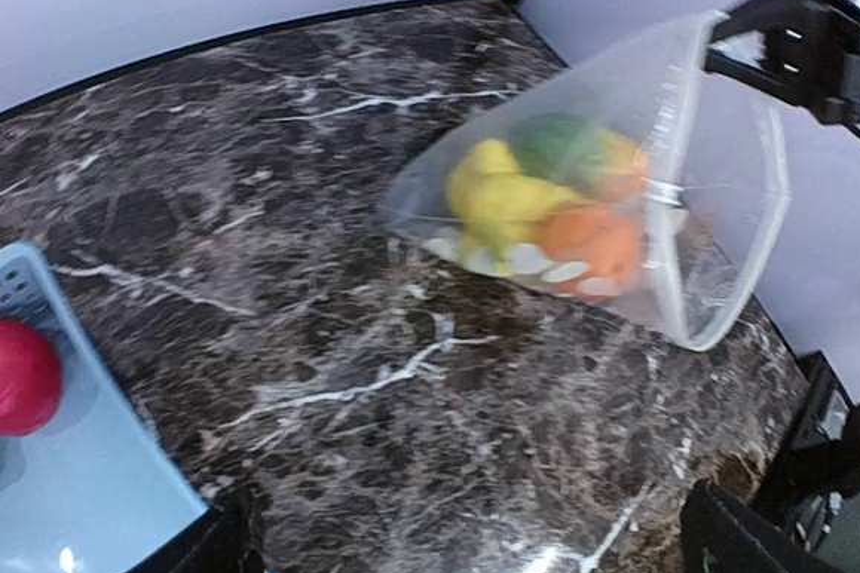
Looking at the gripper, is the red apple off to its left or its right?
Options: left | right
left
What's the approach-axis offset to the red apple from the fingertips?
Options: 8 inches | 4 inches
4 inches
